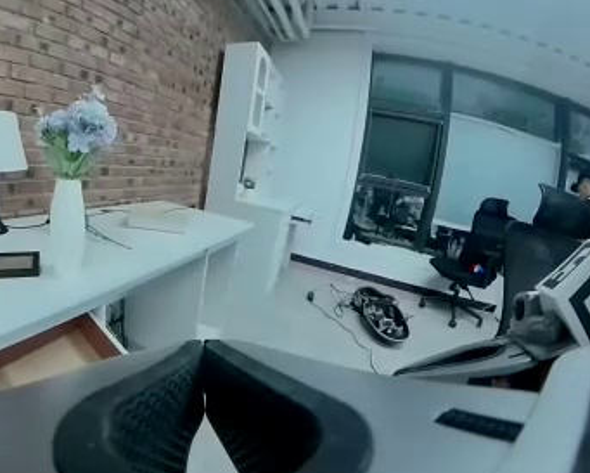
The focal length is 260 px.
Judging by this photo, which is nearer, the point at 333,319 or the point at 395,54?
the point at 333,319

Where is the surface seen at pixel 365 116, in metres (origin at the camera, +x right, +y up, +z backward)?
(0.894, 1.371, -3.050)

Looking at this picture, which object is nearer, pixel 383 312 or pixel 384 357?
pixel 384 357

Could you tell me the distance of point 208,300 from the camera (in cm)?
140.8

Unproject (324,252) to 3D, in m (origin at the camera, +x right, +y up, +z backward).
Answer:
(0.355, -0.186, -3.287)

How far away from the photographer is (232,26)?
1.81m

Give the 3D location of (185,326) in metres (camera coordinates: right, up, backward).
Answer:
(-0.471, -0.423, -1.088)

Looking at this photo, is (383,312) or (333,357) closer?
(333,357)

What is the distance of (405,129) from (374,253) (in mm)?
1562

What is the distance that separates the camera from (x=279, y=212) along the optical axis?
1925 millimetres

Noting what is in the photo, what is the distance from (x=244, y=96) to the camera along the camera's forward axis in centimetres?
175.7

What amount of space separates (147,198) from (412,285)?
3.07 meters

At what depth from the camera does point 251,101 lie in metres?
1.76

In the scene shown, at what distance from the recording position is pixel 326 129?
3.05 meters

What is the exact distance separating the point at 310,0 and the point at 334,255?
3.00m

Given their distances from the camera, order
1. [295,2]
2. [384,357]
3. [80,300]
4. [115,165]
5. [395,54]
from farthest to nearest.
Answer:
[395,54], [295,2], [384,357], [115,165], [80,300]

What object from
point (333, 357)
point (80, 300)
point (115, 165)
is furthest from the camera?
point (333, 357)

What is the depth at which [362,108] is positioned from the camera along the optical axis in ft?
9.80

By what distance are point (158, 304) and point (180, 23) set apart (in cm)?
164.3

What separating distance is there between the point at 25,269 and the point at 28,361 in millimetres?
228

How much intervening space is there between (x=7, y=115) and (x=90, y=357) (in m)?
0.71

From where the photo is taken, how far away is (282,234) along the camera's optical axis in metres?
2.14

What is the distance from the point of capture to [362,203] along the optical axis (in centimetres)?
340.3
